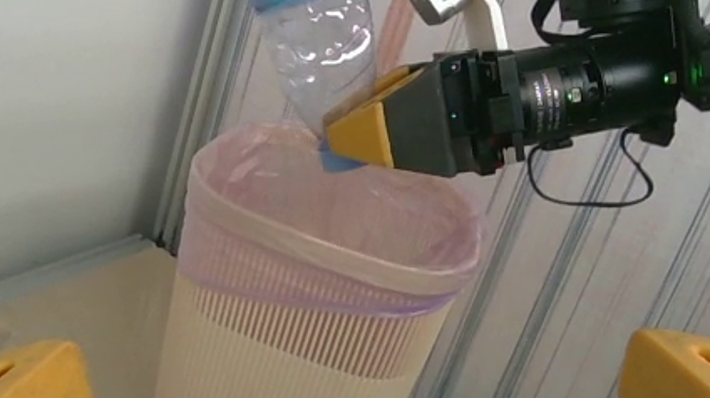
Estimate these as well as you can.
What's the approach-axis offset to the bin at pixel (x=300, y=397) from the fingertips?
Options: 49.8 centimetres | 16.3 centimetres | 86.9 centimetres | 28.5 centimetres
28.5 centimetres
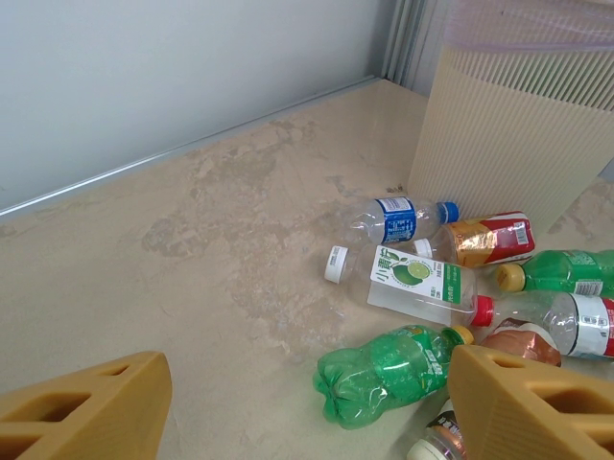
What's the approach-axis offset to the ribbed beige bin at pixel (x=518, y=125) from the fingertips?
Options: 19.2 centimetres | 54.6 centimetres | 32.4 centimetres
32.4 centimetres
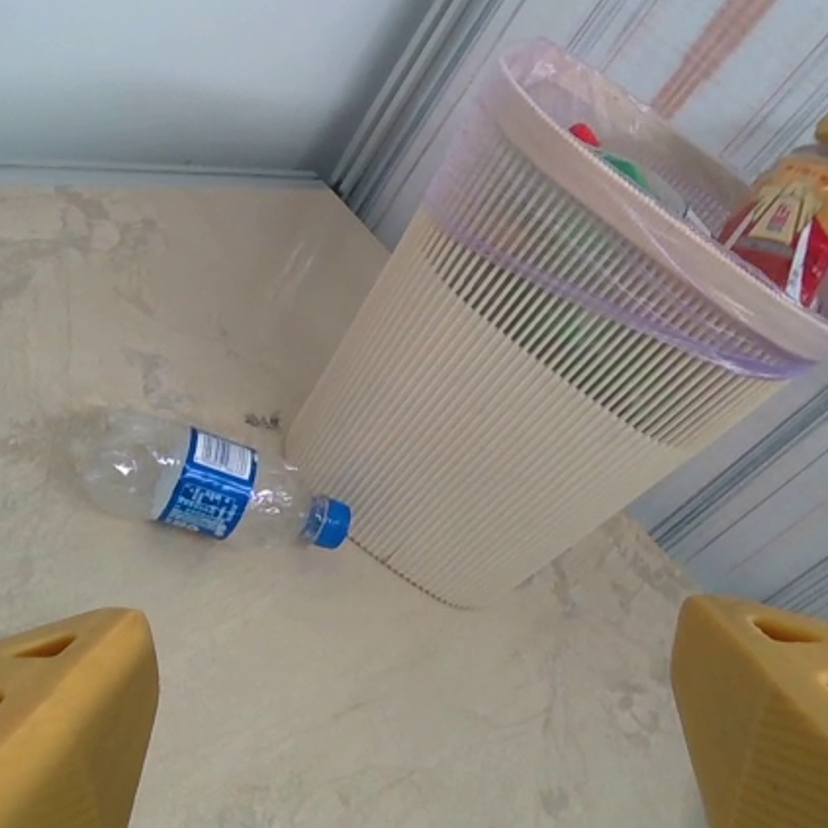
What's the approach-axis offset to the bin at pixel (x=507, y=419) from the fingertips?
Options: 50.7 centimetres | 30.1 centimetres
30.1 centimetres
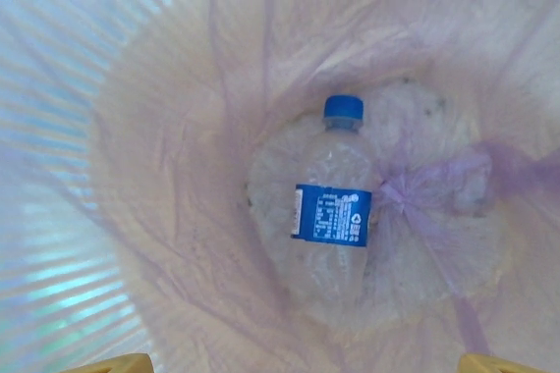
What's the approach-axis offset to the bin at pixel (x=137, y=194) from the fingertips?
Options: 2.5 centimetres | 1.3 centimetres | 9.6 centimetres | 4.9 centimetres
9.6 centimetres
